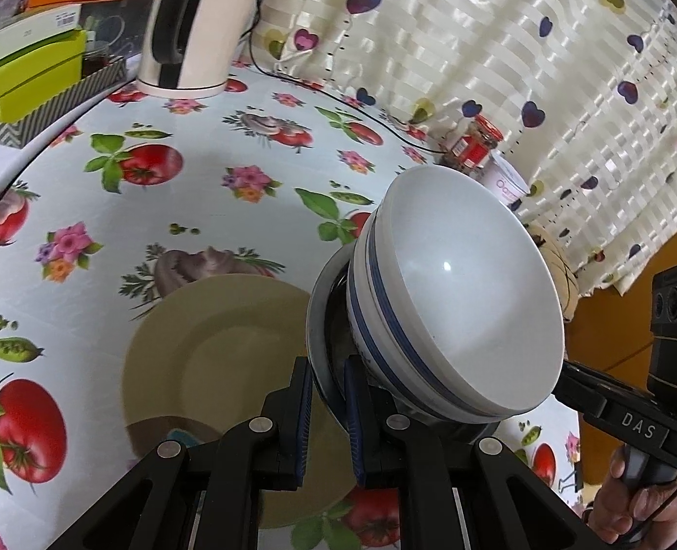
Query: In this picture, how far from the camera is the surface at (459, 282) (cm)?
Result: Approximately 15.0 centimetres.
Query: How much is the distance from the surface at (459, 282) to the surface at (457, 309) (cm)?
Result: Straight line: 1.4 centimetres.
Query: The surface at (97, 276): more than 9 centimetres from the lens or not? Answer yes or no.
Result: Yes.
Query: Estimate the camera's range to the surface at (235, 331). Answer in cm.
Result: It's 16.9 centimetres away.
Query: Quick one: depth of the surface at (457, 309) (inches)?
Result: Somewhere near 5.9 inches.
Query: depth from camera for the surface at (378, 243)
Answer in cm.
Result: Somewhere near 9.1 centimetres.
